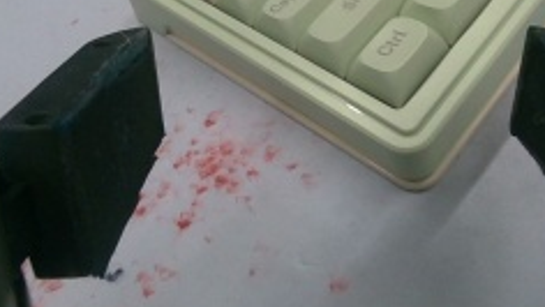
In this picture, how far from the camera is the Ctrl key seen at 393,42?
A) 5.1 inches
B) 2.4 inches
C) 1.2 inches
A
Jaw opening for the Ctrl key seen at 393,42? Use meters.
0.021 meters
